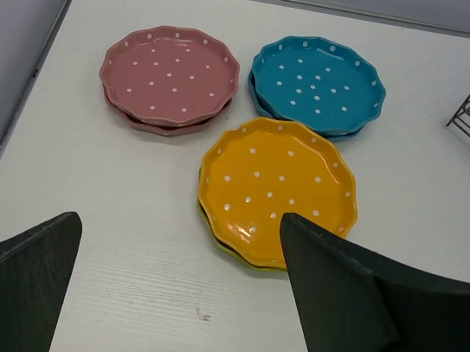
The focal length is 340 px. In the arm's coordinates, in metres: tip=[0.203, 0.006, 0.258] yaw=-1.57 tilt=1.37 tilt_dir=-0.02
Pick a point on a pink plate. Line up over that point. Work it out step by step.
Pink plate: pixel (170, 77)
Where the gripper would land: (166, 302)
Gap right in the picture ≈ -0.007 m
Gap up in the picture ≈ 0.298 m
Picture right, in the arm's axes = (cos(yaw), sin(yaw)) = (cos(-1.57), sin(-1.57)) = (0.001, -1.000)
Picture up, in the arm's axes = (-sin(yaw), cos(yaw)) = (1.000, 0.001)
Move = gap right × picture right + gap up × picture up = -0.007 × (0.001, -1.000) + 0.298 × (1.000, 0.001) = (0.298, 0.007) m
New position = tip + move = (0.203, 0.006) + (0.298, 0.007) = (0.501, 0.013) m
Length of the move = √(0.298² + 0.007²) = 0.298 m
Lined up to begin with (within 0.02 m)? 0.298 ≥ 0.02, so no
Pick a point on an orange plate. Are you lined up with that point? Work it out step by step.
Orange plate: pixel (270, 168)
Where the gripper would land: (166, 302)
Gap right in the picture ≈ 0.123 m
Gap up in the picture ≈ 0.159 m
Picture right, in the arm's axes = (cos(yaw), sin(yaw)) = (cos(-1.57), sin(-1.57)) = (0.001, -1.000)
Picture up, in the arm's axes = (-sin(yaw), cos(yaw)) = (1.000, 0.001)
Move = gap right × picture right + gap up × picture up = 0.123 × (0.001, -1.000) + 0.159 × (1.000, 0.001) = (0.159, -0.123) m
New position = tip + move = (0.203, 0.006) + (0.159, -0.123) = (0.362, -0.117) m
Length of the move = √(0.159² + (-0.123)²) = 0.201 m
Lined up (within 0.02 m)? 0.201 ≥ 0.02, so no
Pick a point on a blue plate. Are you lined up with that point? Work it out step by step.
Blue plate: pixel (314, 83)
Where the gripper would land: (166, 302)
Gap right in the picture ≈ 0.205 m
Gap up in the picture ≈ 0.307 m
Picture right, in the arm's axes = (cos(yaw), sin(yaw)) = (cos(-1.57), sin(-1.57)) = (0.001, -1.000)
Picture up, in the arm's axes = (-sin(yaw), cos(yaw)) = (1.000, 0.001)
Move = gap right × picture right + gap up × picture up = 0.205 × (0.001, -1.000) + 0.307 × (1.000, 0.001) = (0.307, -0.205) m
New position = tip + move = (0.203, 0.006) + (0.307, -0.205) = (0.510, -0.199) m
Length of the move = √(0.307² + (-0.205)²) = 0.369 m
Lined up (within 0.02 m)? 0.369 ≥ 0.02, so no
